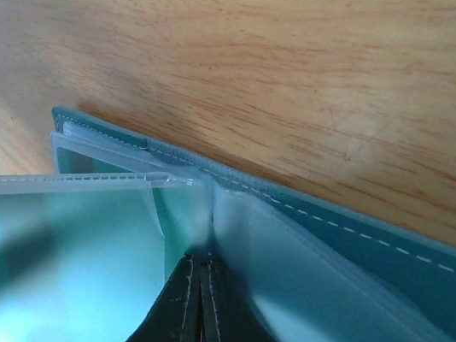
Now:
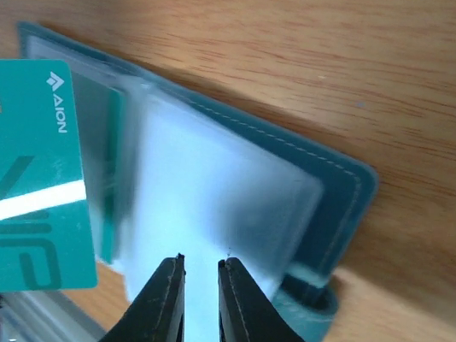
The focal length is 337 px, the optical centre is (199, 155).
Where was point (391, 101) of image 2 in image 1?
out of view
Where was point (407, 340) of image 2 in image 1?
out of view
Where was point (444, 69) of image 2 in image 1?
out of view
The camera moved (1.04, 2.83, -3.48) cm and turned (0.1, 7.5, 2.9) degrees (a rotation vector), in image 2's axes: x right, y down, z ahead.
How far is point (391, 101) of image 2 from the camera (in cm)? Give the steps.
Same point in image 1: out of view, so can't triangulate
Depth ≈ 7.7 cm
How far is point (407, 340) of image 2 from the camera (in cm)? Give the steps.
Same point in image 1: out of view, so can't triangulate
Depth ≈ 9.2 cm
